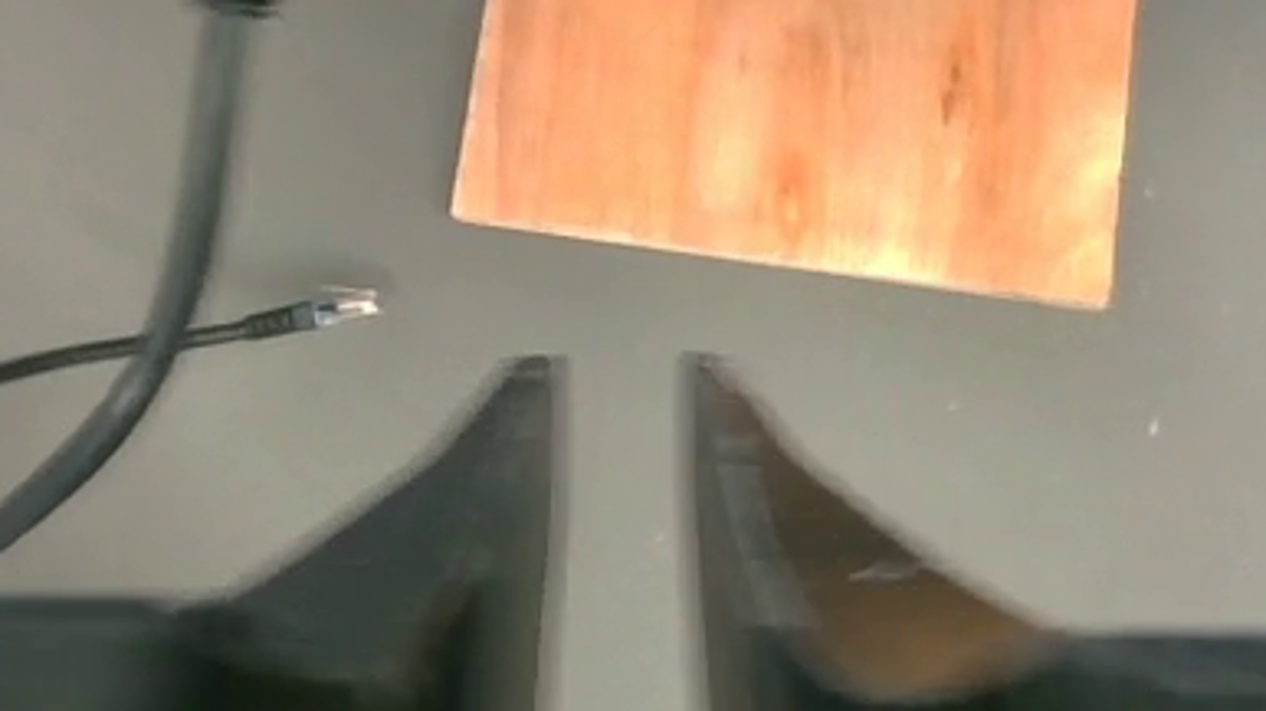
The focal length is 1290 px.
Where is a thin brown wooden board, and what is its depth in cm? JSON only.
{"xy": [874, 80], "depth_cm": 43.8}
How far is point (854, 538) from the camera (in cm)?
9.3
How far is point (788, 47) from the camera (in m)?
0.44
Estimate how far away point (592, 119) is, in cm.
44.4
